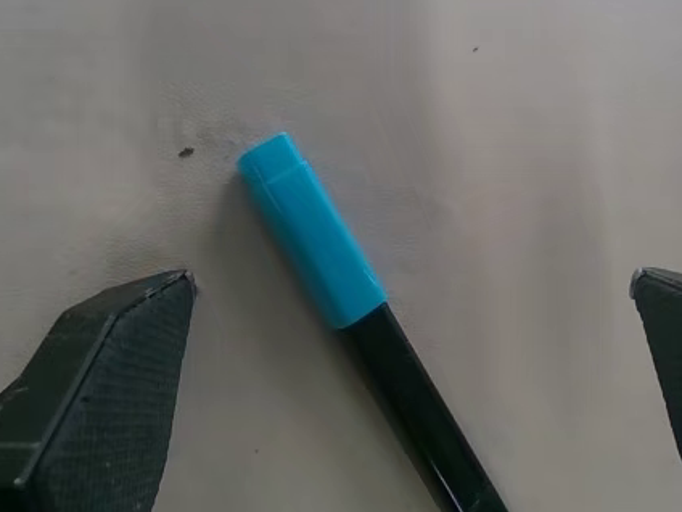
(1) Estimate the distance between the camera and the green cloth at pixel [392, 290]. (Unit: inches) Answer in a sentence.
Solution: I can't see the green cloth here.
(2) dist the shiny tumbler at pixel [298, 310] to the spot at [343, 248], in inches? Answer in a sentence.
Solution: I can't answer that: there isn't a shiny tumbler in the photo.
(3) Point to the blue pen.
Solution: [380, 343]
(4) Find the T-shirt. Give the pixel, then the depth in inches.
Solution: I can't tell, because I don't see any T-shirt.
(5) Depth reading at the spot at [190, 100], in inches? Answer in a sentence.
Solution: The distance between the lens and the spot at [190, 100] is 4.3 inches.
